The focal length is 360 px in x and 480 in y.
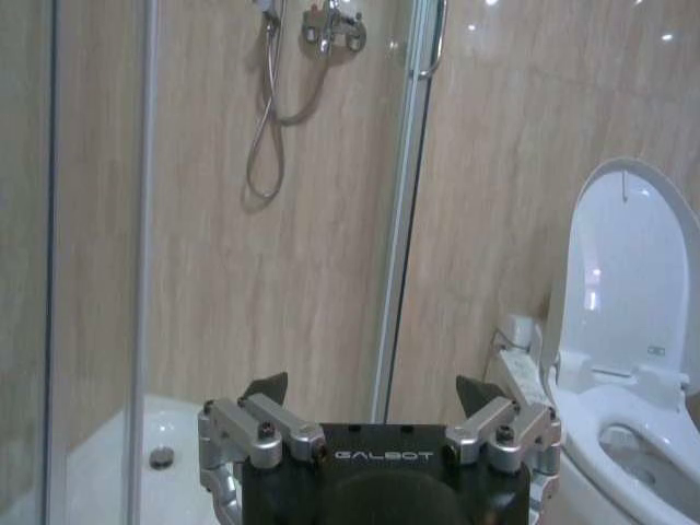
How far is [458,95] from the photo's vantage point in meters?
1.19

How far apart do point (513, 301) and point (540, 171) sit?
34.5 centimetres

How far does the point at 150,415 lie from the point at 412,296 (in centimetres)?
91.6

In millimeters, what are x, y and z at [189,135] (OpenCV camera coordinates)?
(-556, -321, 1178)

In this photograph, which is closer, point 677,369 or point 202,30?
point 677,369

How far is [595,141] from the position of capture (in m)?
1.21

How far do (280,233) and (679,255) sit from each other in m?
1.17

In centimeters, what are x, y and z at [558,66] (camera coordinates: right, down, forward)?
(67.1, -49.5, 119.1)

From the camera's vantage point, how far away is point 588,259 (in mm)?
967

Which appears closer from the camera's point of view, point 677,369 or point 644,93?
point 677,369

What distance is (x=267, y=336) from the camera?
1231mm

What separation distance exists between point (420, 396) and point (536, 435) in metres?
1.17

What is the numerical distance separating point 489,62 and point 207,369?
1234 mm

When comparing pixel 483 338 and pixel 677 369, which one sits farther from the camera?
pixel 483 338

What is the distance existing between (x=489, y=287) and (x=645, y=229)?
1.452ft

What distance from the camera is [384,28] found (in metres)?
1.17

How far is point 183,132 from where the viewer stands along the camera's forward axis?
1.18m

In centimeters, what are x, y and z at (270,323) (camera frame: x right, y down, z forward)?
(-29.8, 15.2, 122.8)

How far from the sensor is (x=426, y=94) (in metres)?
0.81

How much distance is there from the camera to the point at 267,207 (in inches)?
47.27

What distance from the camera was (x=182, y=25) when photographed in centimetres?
115.2
